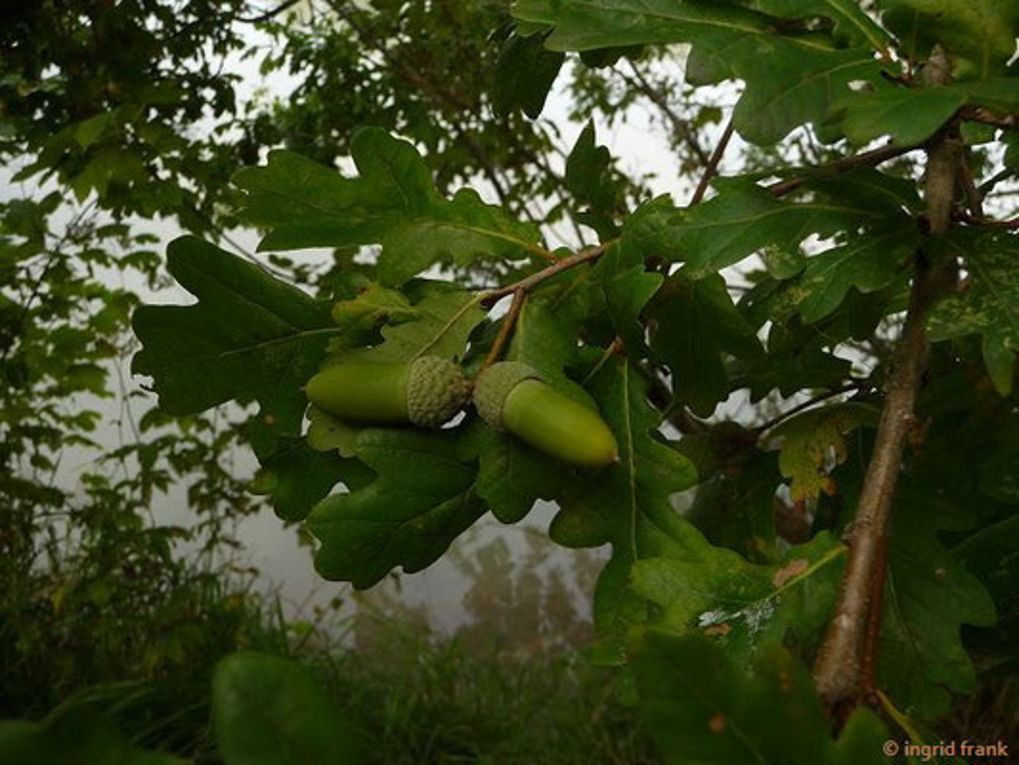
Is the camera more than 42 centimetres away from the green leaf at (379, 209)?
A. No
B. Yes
A.
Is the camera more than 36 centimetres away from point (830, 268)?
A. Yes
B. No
B.
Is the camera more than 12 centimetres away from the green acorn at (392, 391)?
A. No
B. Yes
B.
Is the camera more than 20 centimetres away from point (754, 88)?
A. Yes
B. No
A.
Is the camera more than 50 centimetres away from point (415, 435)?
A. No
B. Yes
A.
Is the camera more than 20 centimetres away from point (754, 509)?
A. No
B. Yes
B.
